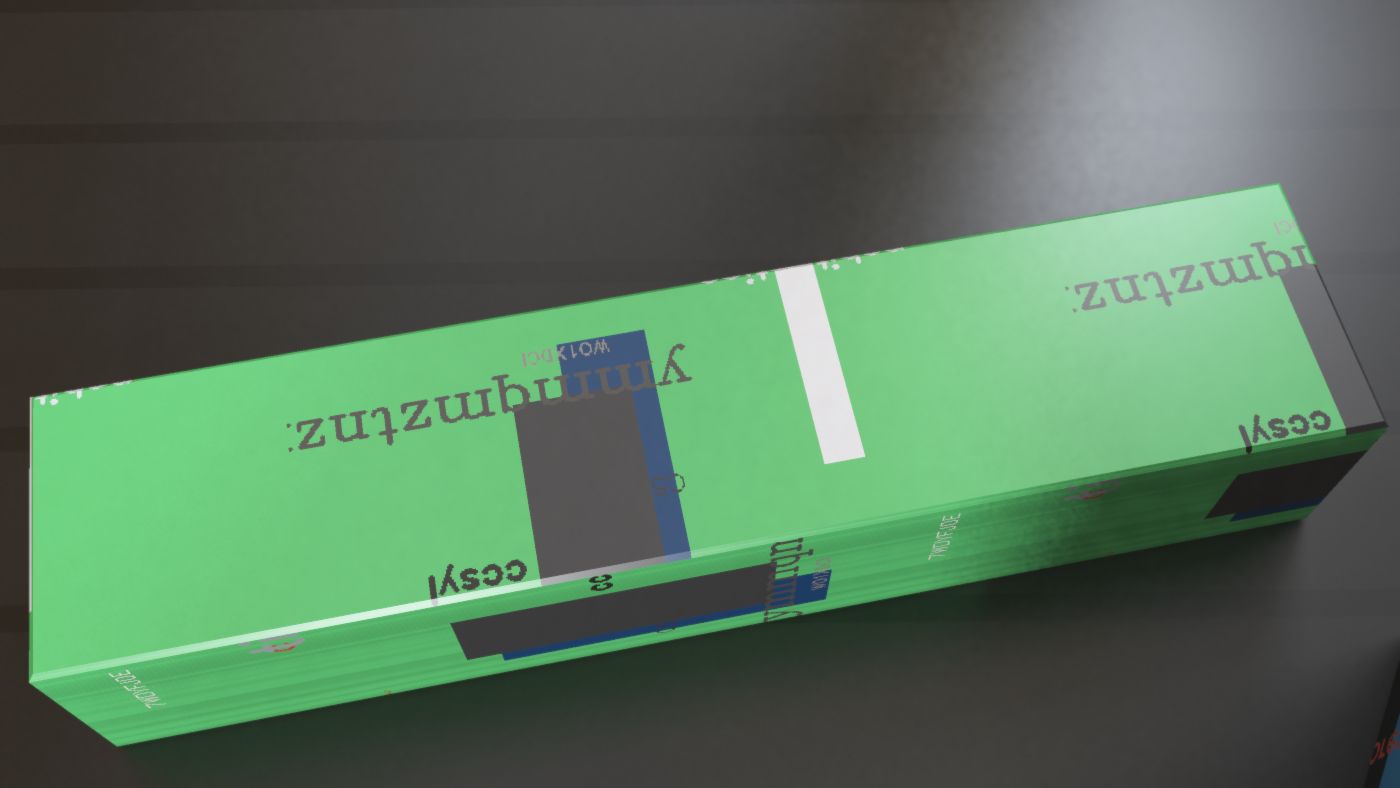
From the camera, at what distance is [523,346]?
0.754ft

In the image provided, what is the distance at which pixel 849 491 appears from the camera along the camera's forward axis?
0.717 ft

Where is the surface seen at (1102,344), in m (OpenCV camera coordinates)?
(0.061, -0.007, 0.229)

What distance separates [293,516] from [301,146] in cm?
10.0

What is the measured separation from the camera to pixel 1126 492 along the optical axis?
8.91 inches

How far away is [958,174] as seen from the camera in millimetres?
288

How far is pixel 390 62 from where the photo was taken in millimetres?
301

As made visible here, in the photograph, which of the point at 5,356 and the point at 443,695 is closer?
the point at 443,695

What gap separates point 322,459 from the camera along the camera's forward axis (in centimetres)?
22.1

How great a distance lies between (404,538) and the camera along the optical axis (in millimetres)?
216

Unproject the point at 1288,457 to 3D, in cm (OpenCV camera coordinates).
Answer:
(8.8, 0.9, 22.7)

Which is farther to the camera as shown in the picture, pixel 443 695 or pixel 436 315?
pixel 436 315

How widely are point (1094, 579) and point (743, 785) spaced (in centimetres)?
6.7

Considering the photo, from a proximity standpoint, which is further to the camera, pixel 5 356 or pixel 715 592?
pixel 5 356

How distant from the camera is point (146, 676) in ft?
0.702

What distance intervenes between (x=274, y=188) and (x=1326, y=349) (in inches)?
7.34

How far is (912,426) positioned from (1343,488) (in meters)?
0.086

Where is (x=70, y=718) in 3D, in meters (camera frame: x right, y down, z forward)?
(-0.100, 0.051, 0.241)

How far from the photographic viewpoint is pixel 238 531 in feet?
0.710

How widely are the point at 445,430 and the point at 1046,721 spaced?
104 millimetres

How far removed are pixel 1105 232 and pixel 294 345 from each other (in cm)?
14.1
